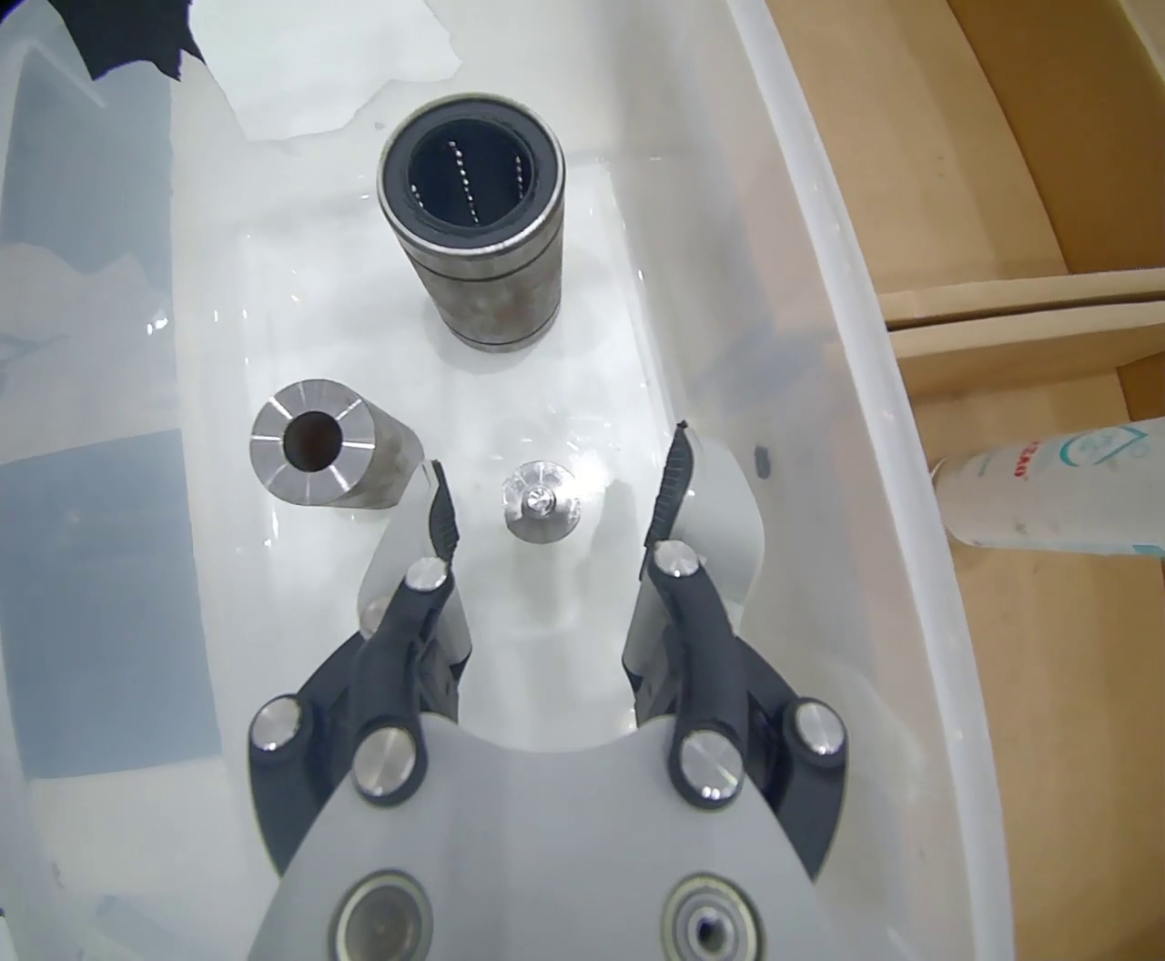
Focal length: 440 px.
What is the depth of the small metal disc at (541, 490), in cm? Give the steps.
Physical size ≈ 3.3 cm
Edges: (541, 461), (541, 543)
Apparent size = 543 - 461 = 82 px
Distance = focal length × physical size / apparent size = 440 × 3.3 / 82 = 17.7 cm
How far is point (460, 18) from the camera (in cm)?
12.8
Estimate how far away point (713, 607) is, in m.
0.079
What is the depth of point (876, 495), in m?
0.083
